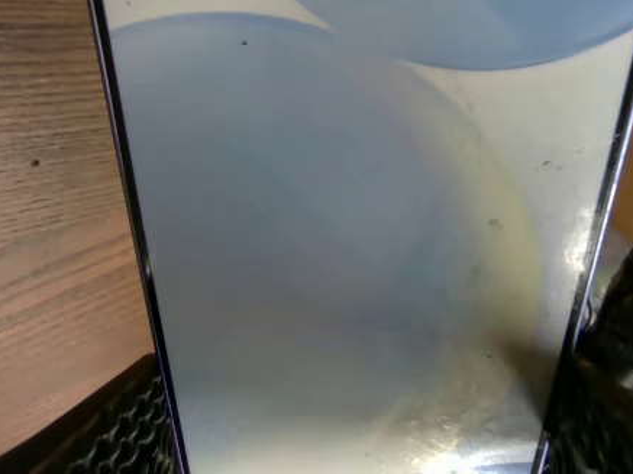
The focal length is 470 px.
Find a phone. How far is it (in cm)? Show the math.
Location: (372, 102)
Edges: (129, 213), (609, 213)
Apparent size = 609 - 129 = 480 px
Actual size ~ 7.5 cm
Distance from the camera = focal length * actual size / apparent size = 470 * 7.5 / 480 = 7.3 cm
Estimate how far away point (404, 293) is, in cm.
8.0
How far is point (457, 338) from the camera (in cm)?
8.3
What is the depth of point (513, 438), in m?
0.092
